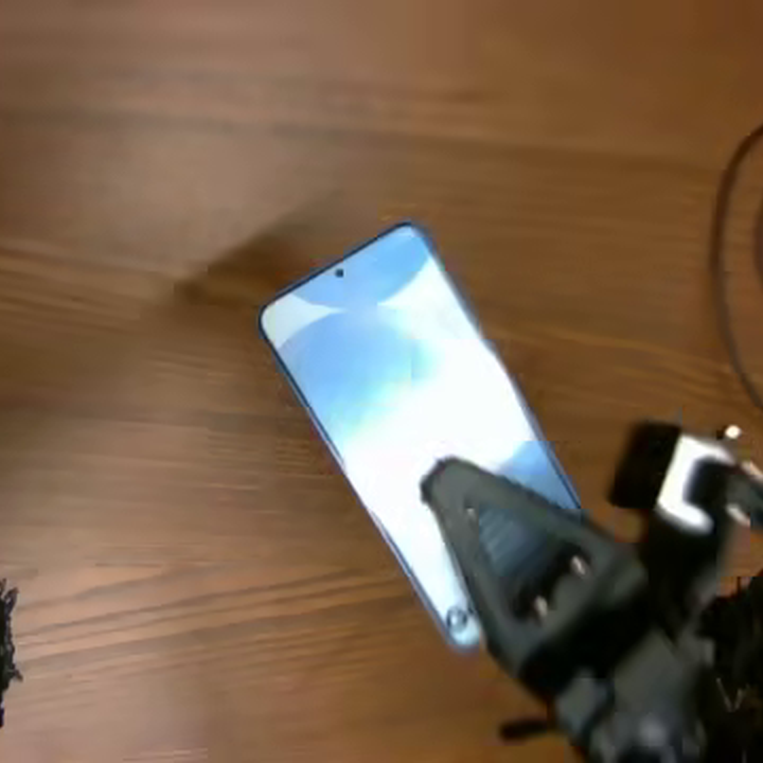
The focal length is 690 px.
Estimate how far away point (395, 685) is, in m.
0.460
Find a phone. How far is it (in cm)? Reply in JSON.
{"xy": [388, 359], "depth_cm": 25.9}
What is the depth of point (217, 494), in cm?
38.0
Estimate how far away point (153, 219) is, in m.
0.332
